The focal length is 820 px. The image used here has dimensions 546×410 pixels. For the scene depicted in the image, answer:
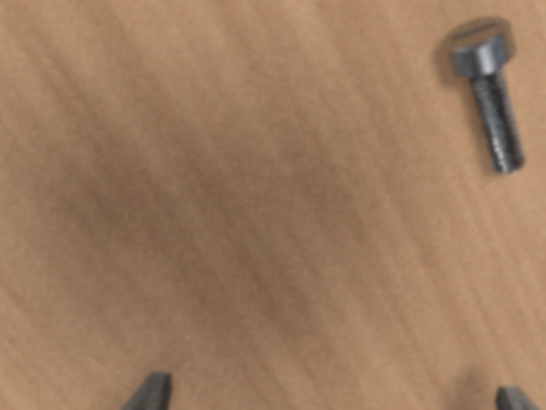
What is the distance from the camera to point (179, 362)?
0.183m

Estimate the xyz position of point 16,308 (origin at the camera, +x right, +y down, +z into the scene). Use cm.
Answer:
(-5.6, 2.3, 17.7)

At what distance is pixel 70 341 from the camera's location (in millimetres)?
181

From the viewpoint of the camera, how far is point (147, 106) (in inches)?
5.92

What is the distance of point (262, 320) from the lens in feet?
0.577

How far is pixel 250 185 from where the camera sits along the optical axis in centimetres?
15.8

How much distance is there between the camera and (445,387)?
0.185 m

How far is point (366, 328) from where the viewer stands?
0.176m

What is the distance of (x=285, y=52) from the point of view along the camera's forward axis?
14.4 centimetres
